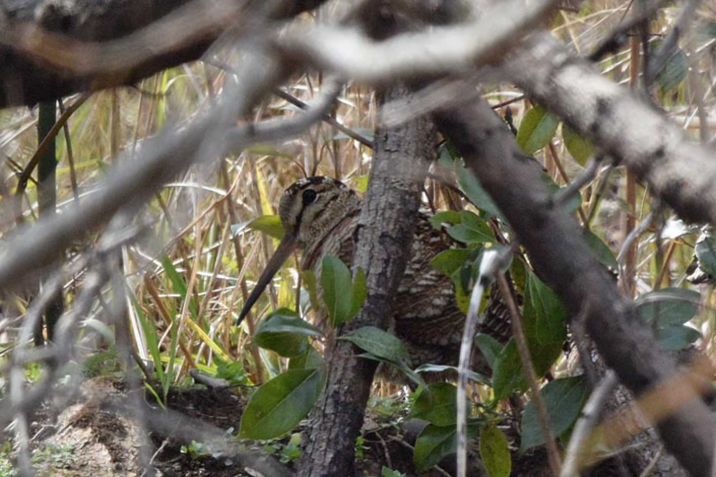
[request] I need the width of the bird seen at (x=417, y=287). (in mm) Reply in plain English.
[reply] Close to 145 mm.
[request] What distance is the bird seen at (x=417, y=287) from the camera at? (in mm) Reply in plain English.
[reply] Looks like 999 mm.
